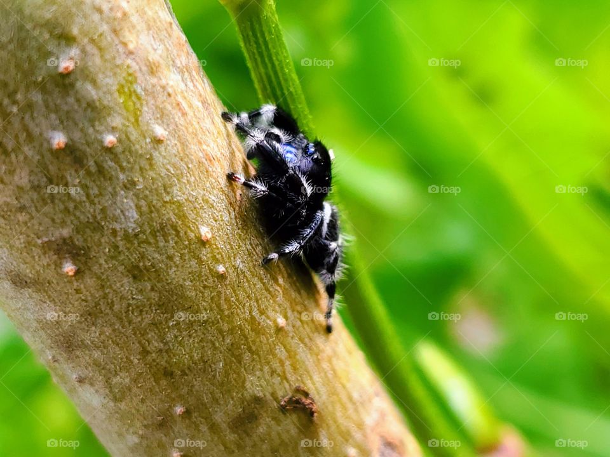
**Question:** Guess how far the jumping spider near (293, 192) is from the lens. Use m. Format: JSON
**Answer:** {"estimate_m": 0.048}

